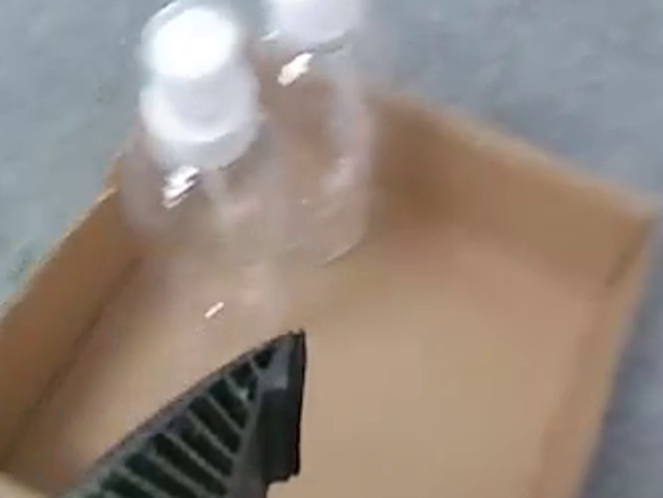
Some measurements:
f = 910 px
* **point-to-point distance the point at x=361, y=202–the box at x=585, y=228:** 8.2 centimeters
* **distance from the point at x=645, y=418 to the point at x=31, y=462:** 21.0 centimeters
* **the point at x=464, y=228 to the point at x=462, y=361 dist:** 5.2 centimeters
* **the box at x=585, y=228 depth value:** 32.1 centimeters
